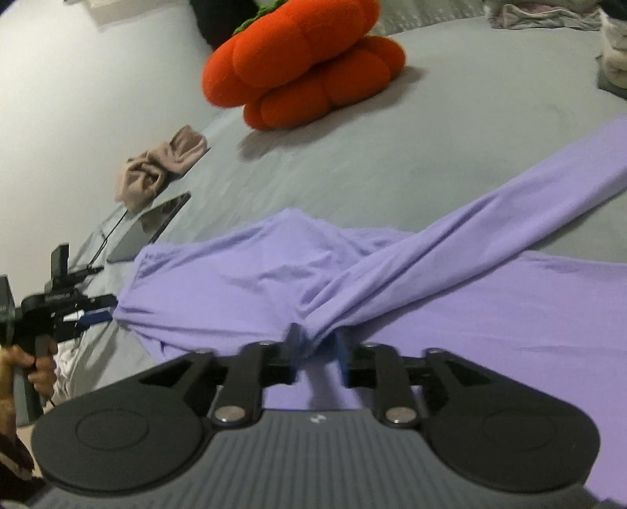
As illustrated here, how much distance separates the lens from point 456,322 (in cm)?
13.9

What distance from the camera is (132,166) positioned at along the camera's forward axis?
2.232 feet

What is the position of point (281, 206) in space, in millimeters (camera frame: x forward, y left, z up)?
(325, 39, 60)

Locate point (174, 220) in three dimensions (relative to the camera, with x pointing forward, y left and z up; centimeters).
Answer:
(48.9, 26.0, 7.1)

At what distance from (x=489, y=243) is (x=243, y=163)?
18.38 inches

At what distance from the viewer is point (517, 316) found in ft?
0.410

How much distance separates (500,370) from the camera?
113 millimetres

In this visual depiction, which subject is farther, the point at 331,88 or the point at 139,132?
the point at 139,132

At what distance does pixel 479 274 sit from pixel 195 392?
5.92 inches

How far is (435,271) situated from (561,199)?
0.113 metres

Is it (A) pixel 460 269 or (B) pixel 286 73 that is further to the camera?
(B) pixel 286 73

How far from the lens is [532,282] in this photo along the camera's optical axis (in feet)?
0.429

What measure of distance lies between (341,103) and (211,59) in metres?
0.259

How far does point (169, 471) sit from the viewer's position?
0.037 meters

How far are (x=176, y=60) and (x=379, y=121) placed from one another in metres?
2.322

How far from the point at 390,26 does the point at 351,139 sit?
215.7 centimetres

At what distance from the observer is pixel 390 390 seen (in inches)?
2.66

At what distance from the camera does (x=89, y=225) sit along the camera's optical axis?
4.316ft

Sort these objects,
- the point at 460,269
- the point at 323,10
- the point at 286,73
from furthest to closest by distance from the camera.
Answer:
the point at 286,73 → the point at 323,10 → the point at 460,269

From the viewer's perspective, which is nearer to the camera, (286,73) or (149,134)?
(286,73)

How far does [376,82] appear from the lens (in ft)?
1.447

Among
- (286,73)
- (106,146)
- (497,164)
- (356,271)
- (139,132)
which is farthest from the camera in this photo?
(139,132)

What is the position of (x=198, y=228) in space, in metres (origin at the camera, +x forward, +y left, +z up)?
(0.402, 0.173, 0.045)
